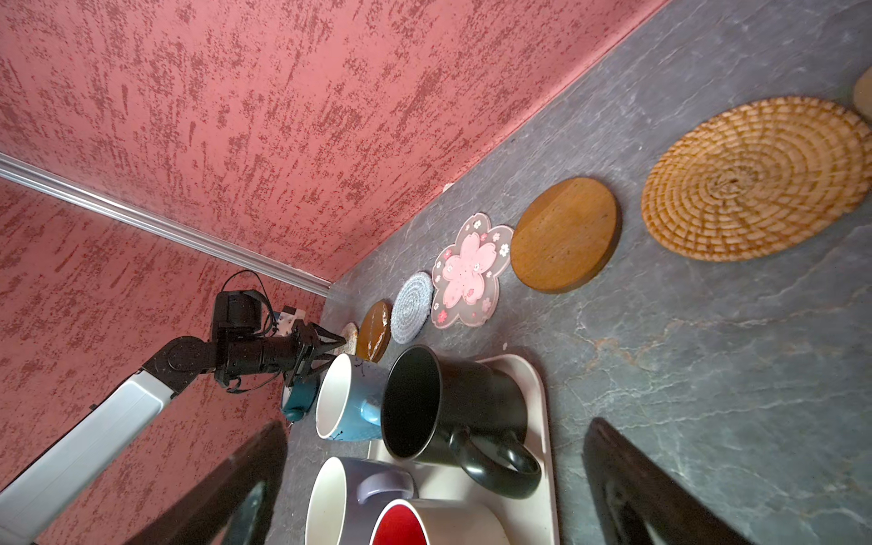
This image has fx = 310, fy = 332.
1. If I nudge the black cup at [453, 405] away from the wicker disc at [755, 180], which way does it travel in the photo, left or right?
left
2. For someone opposite the camera, to bring the black cup at [453, 405] closer to the wicker disc at [755, 180], should I say move it to your right or left?
left
